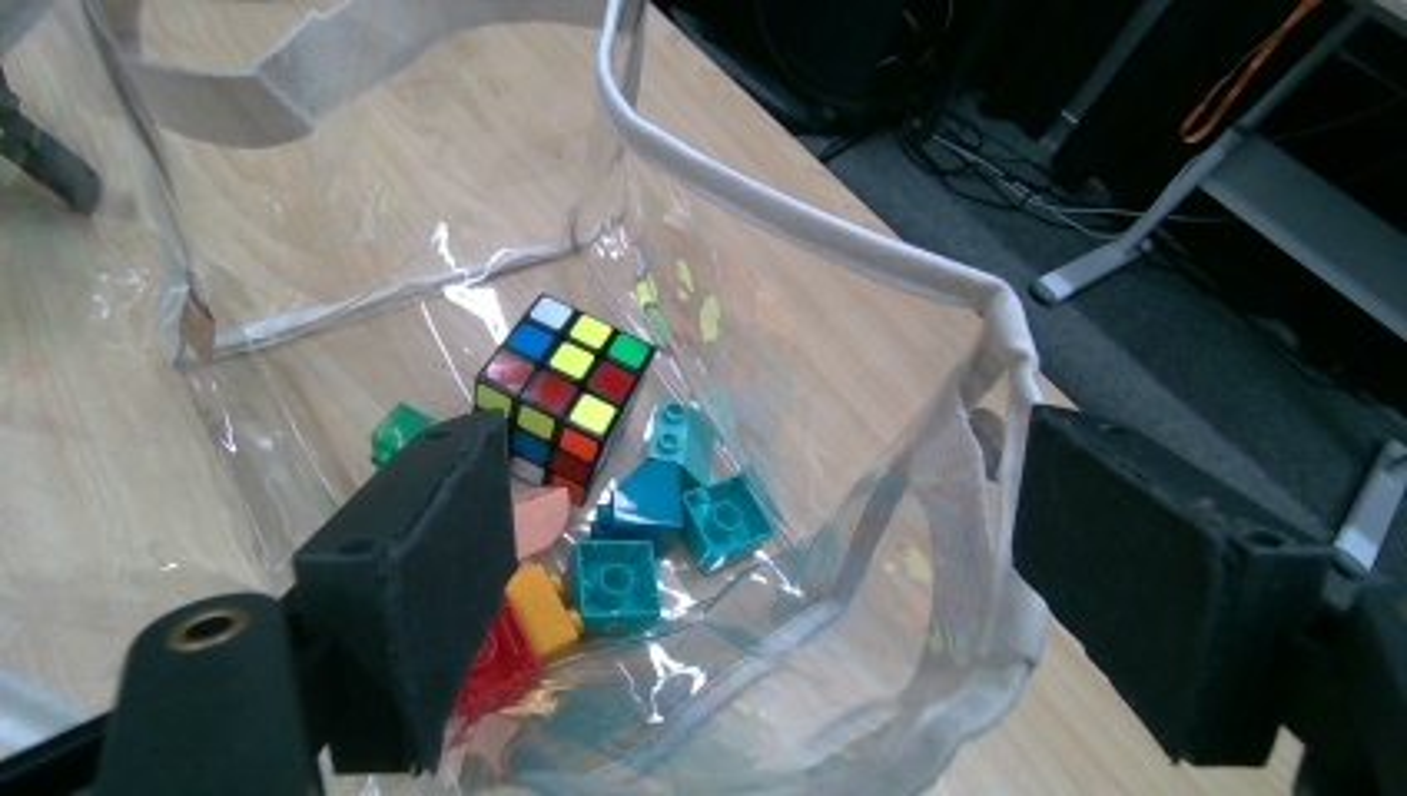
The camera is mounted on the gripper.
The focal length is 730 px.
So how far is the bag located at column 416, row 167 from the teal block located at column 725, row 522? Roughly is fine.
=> Approximately 11 inches.
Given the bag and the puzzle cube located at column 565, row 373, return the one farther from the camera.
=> The bag.
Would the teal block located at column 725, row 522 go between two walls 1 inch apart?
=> No.
